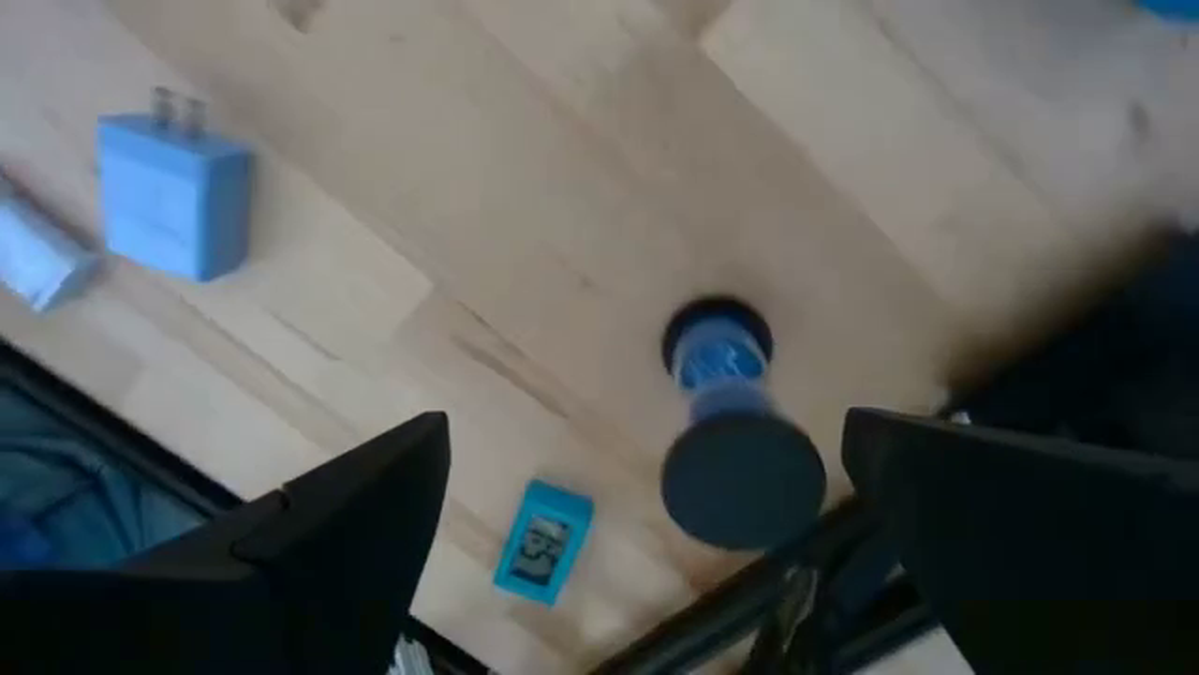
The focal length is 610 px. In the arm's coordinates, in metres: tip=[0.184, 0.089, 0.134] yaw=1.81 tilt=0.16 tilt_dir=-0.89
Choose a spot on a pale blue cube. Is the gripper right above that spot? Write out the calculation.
Pale blue cube: at (173, 171)
Going straight down, the gripper lands at: (679, 229)
Error right in the image ~ -0.193 m
Error up in the image ~ 0.023 m
Image right, in the arm's axes = (cos(yaw), sin(yaw)) = (cos(1.81), sin(1.81)) = (-0.237, 0.972)
Image up, in the arm's axes = (-sin(yaw), cos(yaw)) = (-0.972, -0.237)
Move = error right * image right + error up * image up = -0.193 * (-0.237, 0.972) + 0.023 * (-0.972, -0.237) = (0.023, -0.193) m
Goal = tip + move = (0.184, 0.089) + (0.023, -0.193) = (0.207, -0.104) m
Distance to move = sqrt(0.023**2 + (-0.193)**2) = 0.194 m
Lined up (within 0.02 m)? 0.194 >= 0.02, so no
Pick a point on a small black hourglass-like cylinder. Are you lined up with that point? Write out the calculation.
Small black hourglass-like cylinder: at (742, 469)
Going straight down, the gripper lands at: (679, 229)
Error right in the image ~ 0.023 m
Error up in the image ~ -0.043 m
Image right, in the arm's axes = (cos(yaw), sin(yaw)) = (cos(1.81), sin(1.81)) = (-0.237, 0.972)
Image up, in the arm's axes = (-sin(yaw), cos(yaw)) = (-0.972, -0.237)
Move = error right * image right + error up * image up = 0.023 * (-0.237, 0.972) + (-0.043) * (-0.972, -0.237) = (0.036, 0.033) m
Goal = tip + move = (0.184, 0.089) + (0.036, 0.033) = (0.220, 0.122) m
Distance to move = sqrt(0.036**2 + 0.033**2) = 0.049 m
Lined up (within 0.02 m)? 0.049 >= 0.02, so no
